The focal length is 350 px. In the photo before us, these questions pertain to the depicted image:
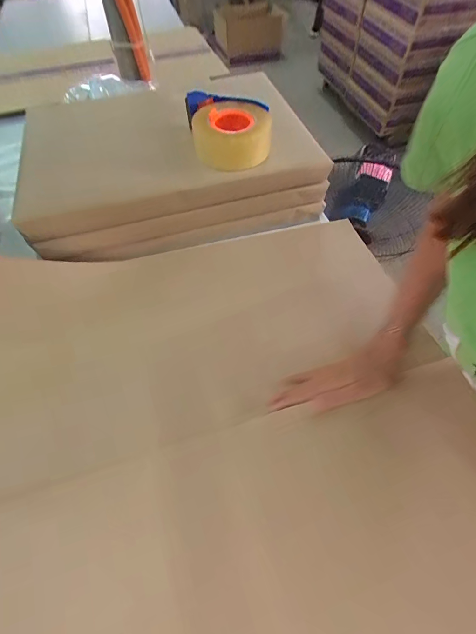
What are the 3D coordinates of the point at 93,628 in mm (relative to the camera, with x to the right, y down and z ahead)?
(-158, 339, 376)

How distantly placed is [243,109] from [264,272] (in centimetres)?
30.9

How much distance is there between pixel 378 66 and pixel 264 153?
150.1cm

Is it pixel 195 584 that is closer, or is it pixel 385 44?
pixel 195 584

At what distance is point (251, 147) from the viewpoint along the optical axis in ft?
1.784

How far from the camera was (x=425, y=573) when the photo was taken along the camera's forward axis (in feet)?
1.232

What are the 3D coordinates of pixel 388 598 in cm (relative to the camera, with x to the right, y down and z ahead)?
(16.3, 30.5, 37.4)

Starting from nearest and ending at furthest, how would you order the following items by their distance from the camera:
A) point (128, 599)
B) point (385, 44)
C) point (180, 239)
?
point (128, 599) → point (180, 239) → point (385, 44)

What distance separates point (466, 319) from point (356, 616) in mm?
341

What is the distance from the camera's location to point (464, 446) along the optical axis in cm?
43.3

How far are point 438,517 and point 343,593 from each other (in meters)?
0.140

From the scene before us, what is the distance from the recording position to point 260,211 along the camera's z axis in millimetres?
616

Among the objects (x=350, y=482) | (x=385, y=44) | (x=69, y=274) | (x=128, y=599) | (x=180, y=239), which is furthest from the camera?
(x=385, y=44)

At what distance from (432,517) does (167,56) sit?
5.090 feet

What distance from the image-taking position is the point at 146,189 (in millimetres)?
515

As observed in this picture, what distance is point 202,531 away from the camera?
455 millimetres

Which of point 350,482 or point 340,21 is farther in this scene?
point 340,21

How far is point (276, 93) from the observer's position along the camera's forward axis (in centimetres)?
66.4

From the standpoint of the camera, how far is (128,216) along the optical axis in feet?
1.787

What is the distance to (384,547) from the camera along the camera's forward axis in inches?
16.13

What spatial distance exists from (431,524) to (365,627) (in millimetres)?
131

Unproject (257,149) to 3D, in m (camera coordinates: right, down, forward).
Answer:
(0.032, -0.266, 0.550)

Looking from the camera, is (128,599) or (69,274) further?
(69,274)
